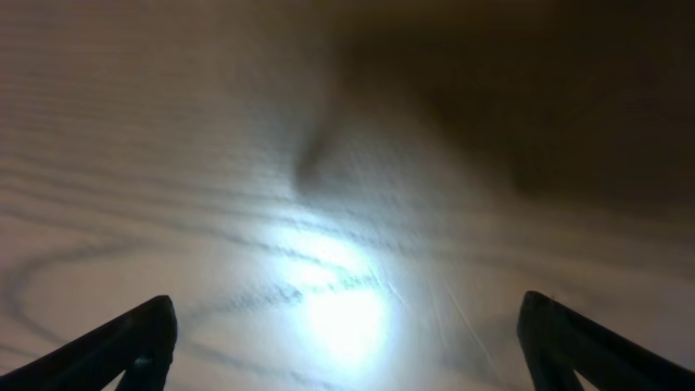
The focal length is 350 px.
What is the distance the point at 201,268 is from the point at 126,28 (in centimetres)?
10.3

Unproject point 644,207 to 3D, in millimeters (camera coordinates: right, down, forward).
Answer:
(106, 5, 123)

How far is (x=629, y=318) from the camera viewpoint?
13.4cm

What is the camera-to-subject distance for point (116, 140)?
14.9 cm

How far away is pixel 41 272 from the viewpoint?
0.17 meters

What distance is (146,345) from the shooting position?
8.2 centimetres

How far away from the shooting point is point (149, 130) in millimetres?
146

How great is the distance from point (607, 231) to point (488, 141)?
5.5cm

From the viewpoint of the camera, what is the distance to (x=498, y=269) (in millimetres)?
137

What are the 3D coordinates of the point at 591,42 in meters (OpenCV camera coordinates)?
(0.080, -0.049, 0.113)

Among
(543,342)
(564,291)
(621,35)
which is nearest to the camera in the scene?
(543,342)

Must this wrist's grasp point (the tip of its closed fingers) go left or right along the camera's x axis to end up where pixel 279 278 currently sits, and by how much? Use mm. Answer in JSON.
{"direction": "left", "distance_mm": 28}

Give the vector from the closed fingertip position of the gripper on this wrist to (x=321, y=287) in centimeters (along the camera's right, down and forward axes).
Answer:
(-0.9, 0.5, 5.7)

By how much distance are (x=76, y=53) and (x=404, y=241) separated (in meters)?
0.15

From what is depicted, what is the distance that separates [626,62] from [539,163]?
40 millimetres

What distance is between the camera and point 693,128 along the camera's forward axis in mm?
114

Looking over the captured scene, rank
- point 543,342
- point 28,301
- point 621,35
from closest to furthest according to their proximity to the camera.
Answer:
point 543,342 < point 621,35 < point 28,301

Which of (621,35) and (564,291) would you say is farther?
(564,291)

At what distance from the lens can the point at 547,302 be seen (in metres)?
0.09

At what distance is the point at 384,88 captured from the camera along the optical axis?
126mm

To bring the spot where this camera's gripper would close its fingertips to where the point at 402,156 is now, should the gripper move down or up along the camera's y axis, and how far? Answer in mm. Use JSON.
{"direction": "up", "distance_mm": 49}

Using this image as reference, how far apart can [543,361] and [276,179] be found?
10.6 centimetres

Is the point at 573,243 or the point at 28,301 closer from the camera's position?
the point at 573,243

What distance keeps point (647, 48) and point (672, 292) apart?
88 millimetres

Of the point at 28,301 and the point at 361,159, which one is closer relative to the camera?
the point at 361,159

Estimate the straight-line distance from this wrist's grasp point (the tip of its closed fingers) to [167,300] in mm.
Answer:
47

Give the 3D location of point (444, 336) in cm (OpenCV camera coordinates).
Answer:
(4.3, 6.0, 14.9)
